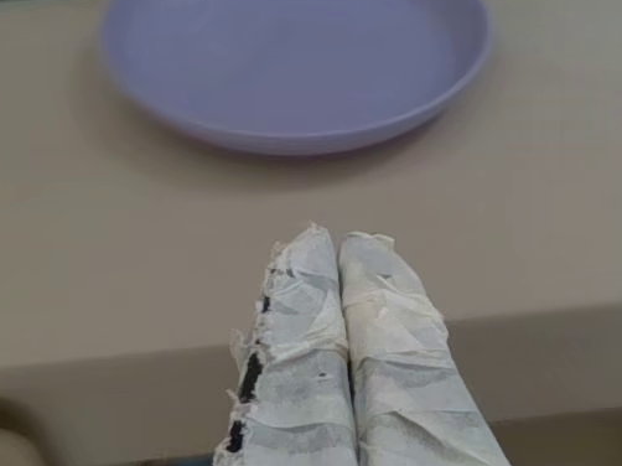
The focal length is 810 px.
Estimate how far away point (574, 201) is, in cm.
35.7
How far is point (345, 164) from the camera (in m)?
0.378
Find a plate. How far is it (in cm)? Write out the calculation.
Location: (297, 36)
Opposite edges: (99, 42), (492, 42)
Apparent span = 492 - 99 = 393 px
Real span ~ 19.8 cm
Depth = focal length * real span / apparent span = 810 * 19.8 / 393 = 40.8 cm
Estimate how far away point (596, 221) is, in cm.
34.9
